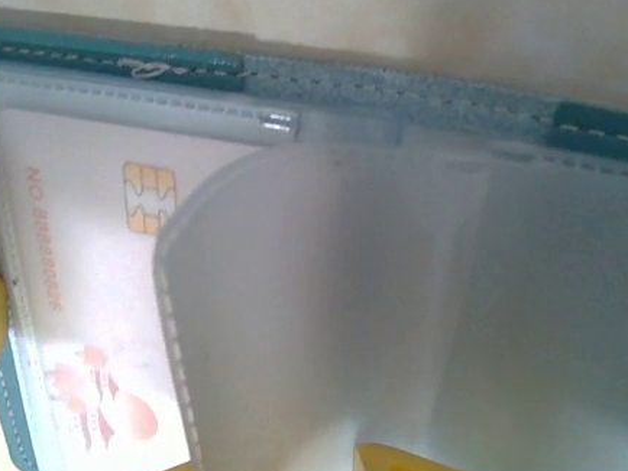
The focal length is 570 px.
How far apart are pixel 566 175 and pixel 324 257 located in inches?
1.36

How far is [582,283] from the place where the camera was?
80 millimetres

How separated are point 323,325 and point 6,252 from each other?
0.060m

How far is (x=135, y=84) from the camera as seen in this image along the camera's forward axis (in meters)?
0.084

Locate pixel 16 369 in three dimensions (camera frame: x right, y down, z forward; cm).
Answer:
(-6.3, 2.8, 11.8)

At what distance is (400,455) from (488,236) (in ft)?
0.113

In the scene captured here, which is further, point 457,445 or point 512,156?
point 457,445

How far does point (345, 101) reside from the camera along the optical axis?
8.0 centimetres

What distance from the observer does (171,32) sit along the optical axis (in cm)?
8.5

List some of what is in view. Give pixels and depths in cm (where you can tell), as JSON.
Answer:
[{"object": "clear pocket", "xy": [102, 122]}, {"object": "raised sleeve leaf", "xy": [320, 322], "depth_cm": 8.8}]

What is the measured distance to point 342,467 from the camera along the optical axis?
0.317ft

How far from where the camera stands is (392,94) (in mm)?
79

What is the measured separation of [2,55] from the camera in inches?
3.58

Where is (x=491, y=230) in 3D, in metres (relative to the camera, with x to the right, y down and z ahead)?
(0.025, -0.001, 0.080)

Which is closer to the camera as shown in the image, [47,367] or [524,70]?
[524,70]

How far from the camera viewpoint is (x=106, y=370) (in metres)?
0.106
